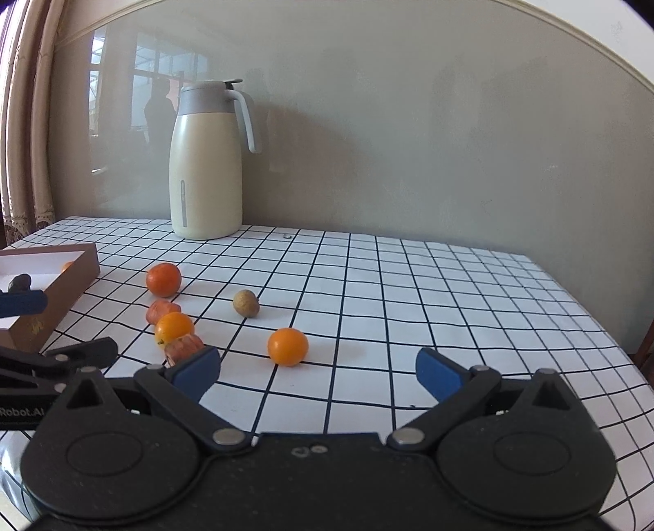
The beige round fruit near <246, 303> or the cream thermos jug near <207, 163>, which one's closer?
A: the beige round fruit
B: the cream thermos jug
A
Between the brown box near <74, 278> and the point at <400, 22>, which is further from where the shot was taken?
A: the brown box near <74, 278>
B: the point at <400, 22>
B
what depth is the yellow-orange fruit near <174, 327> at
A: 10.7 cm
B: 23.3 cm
B
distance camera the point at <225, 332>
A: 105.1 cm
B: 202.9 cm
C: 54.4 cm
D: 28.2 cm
D
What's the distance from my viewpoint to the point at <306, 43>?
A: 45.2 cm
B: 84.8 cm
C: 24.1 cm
A
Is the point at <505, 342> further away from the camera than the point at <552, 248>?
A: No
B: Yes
A
